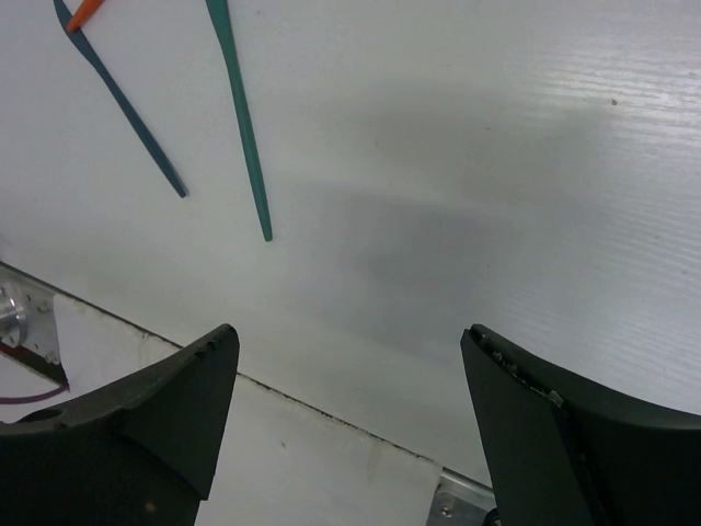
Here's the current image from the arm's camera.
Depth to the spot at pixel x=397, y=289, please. around 0.264 m
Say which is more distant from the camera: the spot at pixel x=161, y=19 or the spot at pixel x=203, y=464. the spot at pixel x=161, y=19
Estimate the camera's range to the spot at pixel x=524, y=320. around 0.235 m
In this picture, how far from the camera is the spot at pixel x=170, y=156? around 0.316 m
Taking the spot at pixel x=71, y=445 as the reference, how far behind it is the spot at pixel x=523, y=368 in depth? around 0.039 m
